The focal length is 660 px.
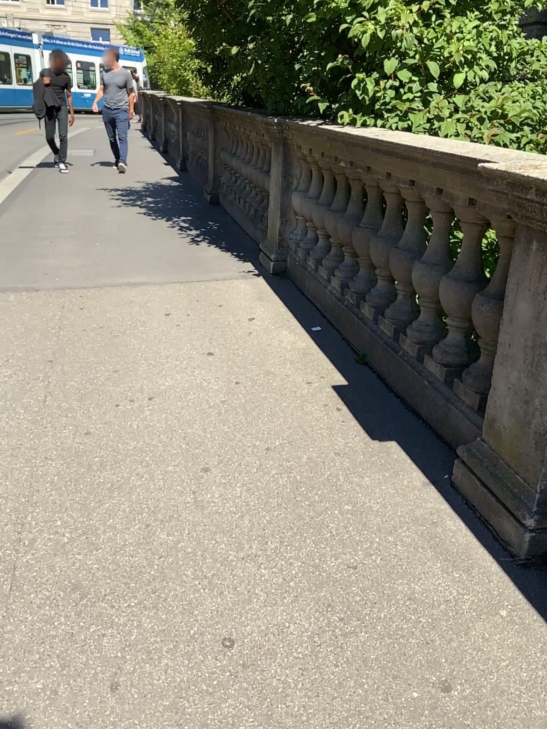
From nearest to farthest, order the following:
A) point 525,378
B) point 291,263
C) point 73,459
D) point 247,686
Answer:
point 247,686 < point 525,378 < point 73,459 < point 291,263

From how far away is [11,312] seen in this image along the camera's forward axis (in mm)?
3914

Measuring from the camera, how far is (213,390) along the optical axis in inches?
119

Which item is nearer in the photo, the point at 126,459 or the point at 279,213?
the point at 126,459

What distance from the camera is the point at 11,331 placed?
3634 millimetres

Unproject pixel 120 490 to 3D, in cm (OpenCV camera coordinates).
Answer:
(-52, 43, 226)

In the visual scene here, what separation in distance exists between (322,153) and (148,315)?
55.0 inches

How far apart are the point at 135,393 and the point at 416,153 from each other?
1547 mm

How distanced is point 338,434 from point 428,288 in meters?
0.78

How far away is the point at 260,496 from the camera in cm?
224

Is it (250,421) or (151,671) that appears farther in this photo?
(250,421)

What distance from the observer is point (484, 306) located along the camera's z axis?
2.37 meters

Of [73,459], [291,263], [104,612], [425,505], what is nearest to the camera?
[104,612]

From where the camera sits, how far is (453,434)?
94.2 inches

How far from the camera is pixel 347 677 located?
155 centimetres

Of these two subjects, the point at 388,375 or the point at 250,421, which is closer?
the point at 250,421

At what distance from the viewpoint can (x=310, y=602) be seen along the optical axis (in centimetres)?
178

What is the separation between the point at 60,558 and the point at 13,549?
0.15 metres

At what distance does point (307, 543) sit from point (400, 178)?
1.59 metres

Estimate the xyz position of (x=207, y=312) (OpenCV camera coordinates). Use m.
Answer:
(-0.39, -0.31, 3.95)

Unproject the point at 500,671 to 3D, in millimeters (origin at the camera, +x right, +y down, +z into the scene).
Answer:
(534, 721, 1576)

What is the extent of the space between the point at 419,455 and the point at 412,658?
972 mm

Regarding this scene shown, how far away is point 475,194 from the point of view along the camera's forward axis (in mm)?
2207
